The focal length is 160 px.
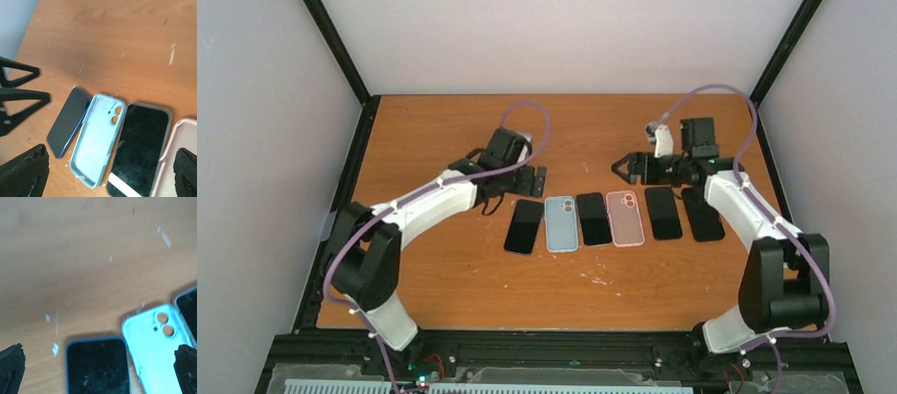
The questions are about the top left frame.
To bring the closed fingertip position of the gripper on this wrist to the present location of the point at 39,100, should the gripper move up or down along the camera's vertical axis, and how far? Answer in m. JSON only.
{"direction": "up", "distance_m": 0.030}

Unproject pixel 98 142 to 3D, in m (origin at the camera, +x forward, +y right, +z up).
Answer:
(0.283, 0.001, -0.077)

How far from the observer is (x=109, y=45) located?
1.080 feet

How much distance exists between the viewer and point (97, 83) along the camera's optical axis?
32.5cm

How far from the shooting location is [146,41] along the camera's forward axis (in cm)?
27.1

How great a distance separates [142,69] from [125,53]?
0.053 m

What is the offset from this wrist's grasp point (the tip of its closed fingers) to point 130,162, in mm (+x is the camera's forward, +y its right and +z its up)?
(136, 38, -62)

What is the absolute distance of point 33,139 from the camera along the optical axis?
43.0 centimetres

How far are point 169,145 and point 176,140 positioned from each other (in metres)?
0.012

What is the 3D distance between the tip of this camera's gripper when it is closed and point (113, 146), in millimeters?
176

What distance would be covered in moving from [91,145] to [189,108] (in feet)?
0.578

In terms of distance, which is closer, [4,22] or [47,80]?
[47,80]

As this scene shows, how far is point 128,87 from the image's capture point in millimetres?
274

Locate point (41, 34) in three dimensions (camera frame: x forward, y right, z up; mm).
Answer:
(551, -191, 215)

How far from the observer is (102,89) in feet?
1.024

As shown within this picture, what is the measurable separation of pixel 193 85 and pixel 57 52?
368 mm

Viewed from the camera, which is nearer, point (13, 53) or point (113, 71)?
point (113, 71)

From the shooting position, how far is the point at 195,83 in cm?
20.5

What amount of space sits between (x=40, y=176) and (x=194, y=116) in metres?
0.189

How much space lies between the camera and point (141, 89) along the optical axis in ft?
0.842

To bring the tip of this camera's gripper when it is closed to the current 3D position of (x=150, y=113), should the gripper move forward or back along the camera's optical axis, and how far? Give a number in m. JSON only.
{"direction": "forward", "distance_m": 0.132}

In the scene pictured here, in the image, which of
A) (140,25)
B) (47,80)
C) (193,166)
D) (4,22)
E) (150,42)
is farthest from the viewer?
(4,22)

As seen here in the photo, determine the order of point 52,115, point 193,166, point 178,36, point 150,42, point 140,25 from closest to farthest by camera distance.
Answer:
point 193,166
point 178,36
point 150,42
point 140,25
point 52,115

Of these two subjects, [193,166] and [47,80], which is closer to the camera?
[193,166]

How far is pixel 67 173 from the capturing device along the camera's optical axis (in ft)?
1.046

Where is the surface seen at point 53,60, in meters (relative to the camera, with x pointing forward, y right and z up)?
(0.459, -0.124, 0.108)

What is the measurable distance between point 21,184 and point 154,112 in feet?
0.621
